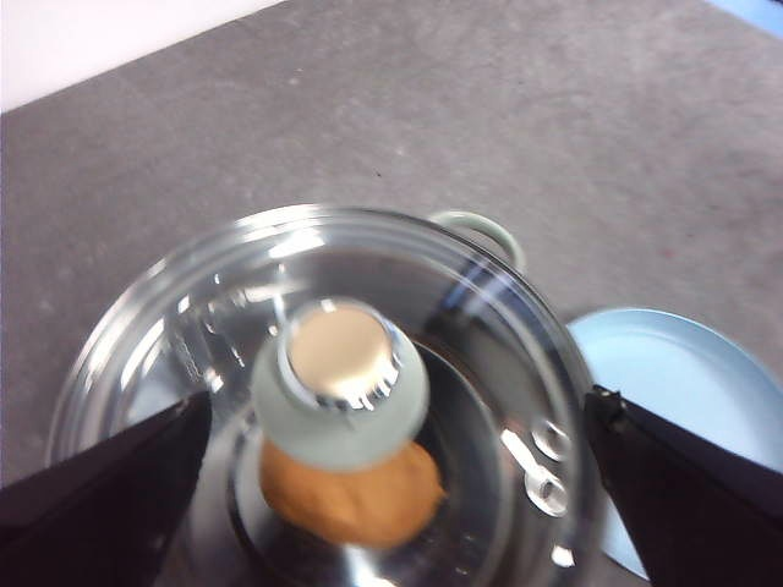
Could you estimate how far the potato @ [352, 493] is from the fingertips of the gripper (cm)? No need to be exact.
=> About 15 cm from the potato @ [352, 493].
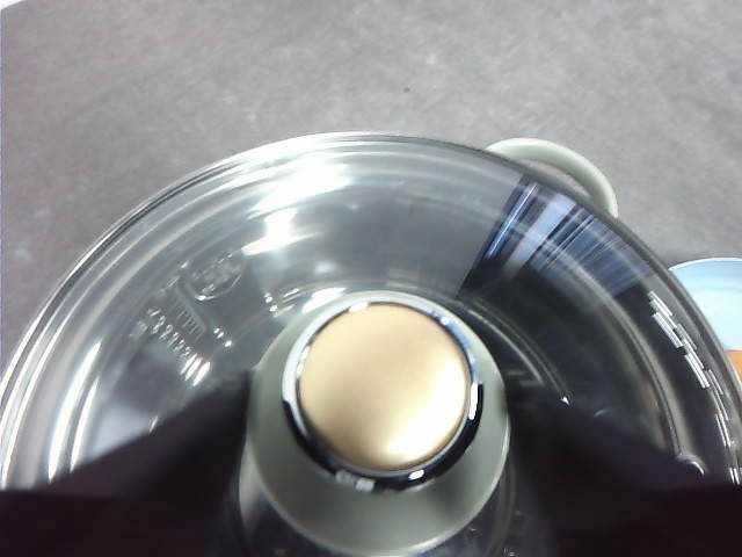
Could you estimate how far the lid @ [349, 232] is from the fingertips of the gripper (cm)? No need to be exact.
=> About 10 cm from the lid @ [349, 232].
